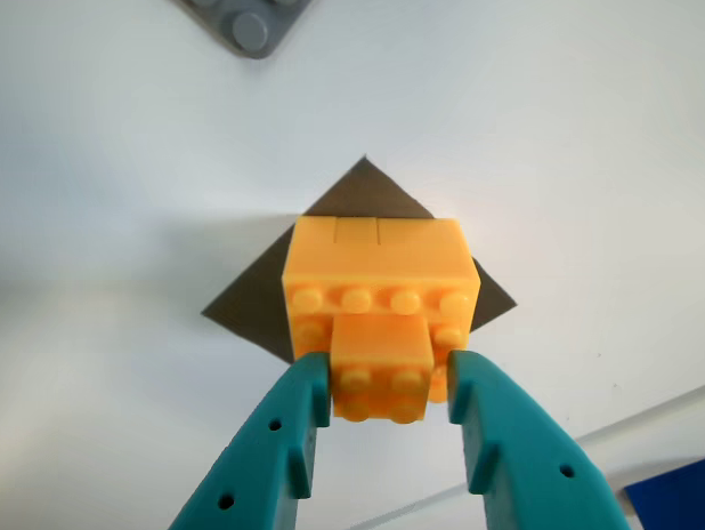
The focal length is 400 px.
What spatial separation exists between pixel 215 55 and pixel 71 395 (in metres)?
0.111

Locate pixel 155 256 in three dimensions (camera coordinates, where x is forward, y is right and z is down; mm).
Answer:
(88, -43, -2)

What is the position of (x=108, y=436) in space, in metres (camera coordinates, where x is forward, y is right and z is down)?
(0.134, -0.080, 0.056)

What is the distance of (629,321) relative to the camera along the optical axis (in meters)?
0.094

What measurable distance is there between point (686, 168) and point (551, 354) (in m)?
0.050

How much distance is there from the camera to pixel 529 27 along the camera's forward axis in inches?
2.40

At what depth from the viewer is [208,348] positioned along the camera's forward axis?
10.6 centimetres

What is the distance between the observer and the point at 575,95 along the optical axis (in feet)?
0.218

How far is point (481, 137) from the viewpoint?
7.0 centimetres

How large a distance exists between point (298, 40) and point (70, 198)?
2.20 inches

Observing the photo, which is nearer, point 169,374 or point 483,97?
point 483,97

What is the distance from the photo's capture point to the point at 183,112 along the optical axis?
6.9 centimetres

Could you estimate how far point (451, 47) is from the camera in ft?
0.204

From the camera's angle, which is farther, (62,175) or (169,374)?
(169,374)

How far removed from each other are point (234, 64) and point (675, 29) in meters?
0.069

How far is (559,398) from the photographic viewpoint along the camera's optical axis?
0.362ft

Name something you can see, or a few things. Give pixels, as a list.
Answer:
- orange brick [381,313]
